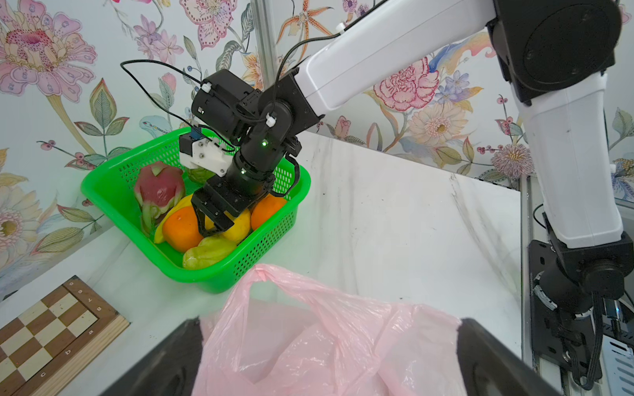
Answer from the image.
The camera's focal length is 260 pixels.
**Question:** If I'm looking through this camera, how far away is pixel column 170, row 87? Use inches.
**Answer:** Roughly 24.3 inches from the viewpoint.

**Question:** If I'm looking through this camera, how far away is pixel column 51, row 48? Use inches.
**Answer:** Roughly 17.2 inches from the viewpoint.

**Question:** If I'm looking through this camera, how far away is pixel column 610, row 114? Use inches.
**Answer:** Roughly 18.4 inches from the viewpoint.

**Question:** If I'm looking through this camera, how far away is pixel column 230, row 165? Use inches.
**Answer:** Roughly 15.3 inches from the viewpoint.

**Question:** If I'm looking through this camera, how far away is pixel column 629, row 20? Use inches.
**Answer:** Roughly 15.5 inches from the viewpoint.

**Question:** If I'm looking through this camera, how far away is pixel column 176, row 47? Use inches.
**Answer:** Roughly 23.3 inches from the viewpoint.

